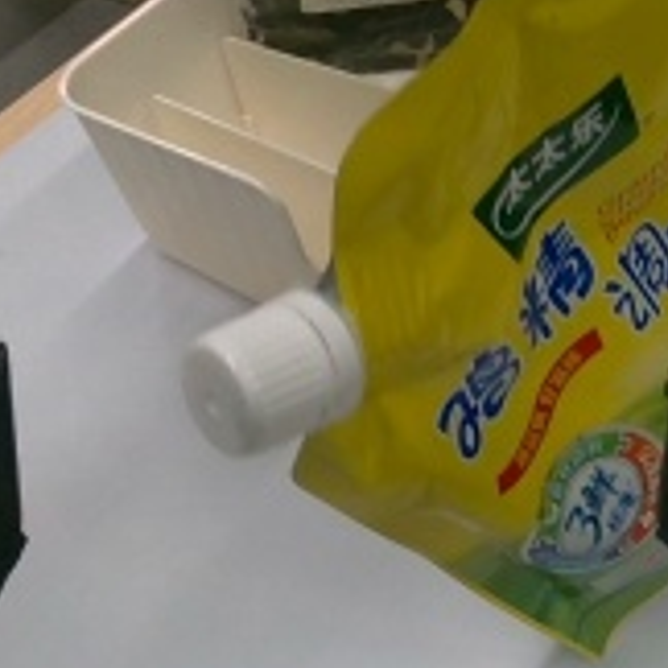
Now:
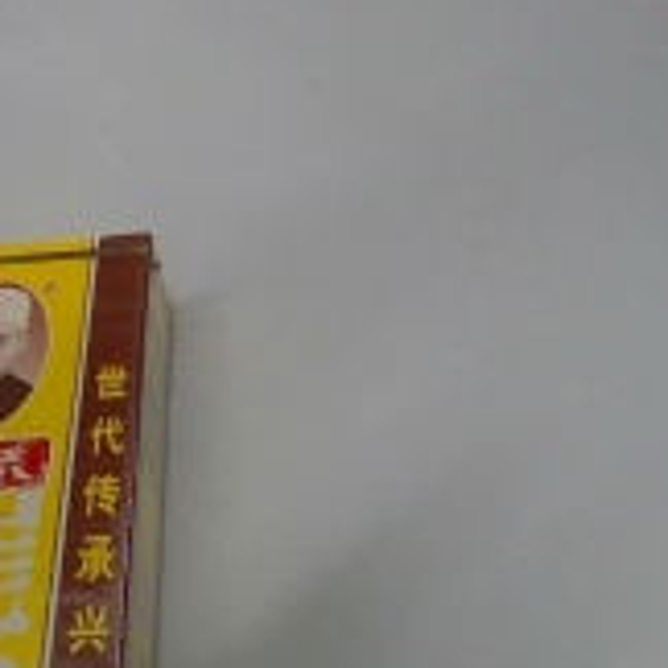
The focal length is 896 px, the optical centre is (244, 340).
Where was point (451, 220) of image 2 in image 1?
out of view
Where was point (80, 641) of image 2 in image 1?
out of view
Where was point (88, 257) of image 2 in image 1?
out of view
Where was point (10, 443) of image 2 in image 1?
out of view
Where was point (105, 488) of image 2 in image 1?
out of view
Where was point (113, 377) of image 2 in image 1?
out of view
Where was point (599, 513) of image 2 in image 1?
out of view
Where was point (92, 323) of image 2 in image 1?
out of view
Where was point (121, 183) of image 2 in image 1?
out of view
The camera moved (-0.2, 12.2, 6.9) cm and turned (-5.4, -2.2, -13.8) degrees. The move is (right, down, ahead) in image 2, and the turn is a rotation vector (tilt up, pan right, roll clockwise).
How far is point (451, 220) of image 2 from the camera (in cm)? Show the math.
In image 1: out of view, so can't triangulate
Depth by eye ≈ 19.9 cm
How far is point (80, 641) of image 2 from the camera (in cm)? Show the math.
In image 1: out of view, so can't triangulate
Depth by eye ≈ 12.9 cm
